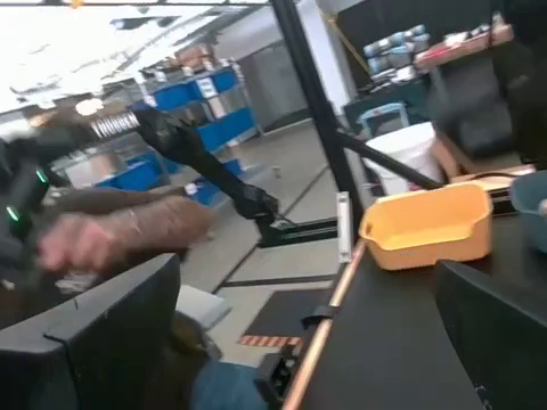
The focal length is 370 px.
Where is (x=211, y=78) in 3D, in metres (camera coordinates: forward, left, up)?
(4.107, 0.693, 1.415)

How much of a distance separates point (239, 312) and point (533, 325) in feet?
7.83

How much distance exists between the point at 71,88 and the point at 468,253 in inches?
157.93

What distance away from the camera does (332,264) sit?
2455 mm

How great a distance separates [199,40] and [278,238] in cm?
422.5

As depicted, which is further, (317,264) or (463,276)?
(317,264)

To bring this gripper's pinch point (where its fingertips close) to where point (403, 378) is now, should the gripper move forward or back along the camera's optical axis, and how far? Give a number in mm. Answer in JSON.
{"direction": "forward", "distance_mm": 324}

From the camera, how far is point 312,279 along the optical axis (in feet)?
7.80

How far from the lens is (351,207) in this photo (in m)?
0.79

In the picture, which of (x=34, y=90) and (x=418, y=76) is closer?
(x=418, y=76)

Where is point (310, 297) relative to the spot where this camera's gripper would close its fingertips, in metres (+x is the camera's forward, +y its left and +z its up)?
(2.072, -0.208, -0.531)

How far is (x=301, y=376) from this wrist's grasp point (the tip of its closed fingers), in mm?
444

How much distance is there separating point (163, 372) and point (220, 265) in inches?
96.16

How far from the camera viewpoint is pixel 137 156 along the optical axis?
356.9cm

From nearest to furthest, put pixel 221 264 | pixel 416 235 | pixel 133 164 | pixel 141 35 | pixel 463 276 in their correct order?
1. pixel 463 276
2. pixel 416 235
3. pixel 221 264
4. pixel 133 164
5. pixel 141 35

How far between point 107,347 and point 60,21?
14.199 ft

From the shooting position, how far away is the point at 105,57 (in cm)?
380.1

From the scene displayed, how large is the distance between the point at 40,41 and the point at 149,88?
1033mm

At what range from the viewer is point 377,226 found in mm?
709

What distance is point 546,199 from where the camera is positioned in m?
0.55

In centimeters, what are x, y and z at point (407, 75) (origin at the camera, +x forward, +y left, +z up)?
(260.1, -94.8, 91.6)

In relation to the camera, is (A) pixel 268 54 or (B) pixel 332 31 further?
(A) pixel 268 54

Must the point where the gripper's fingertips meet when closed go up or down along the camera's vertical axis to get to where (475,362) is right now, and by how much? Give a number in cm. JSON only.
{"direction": "down", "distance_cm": 1.9}

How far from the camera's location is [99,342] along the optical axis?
66 mm

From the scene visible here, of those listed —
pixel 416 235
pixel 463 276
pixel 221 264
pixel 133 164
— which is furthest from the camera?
pixel 133 164

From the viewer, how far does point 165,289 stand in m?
0.09

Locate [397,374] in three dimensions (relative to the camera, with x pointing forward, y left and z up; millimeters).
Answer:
(444, -150, -206)
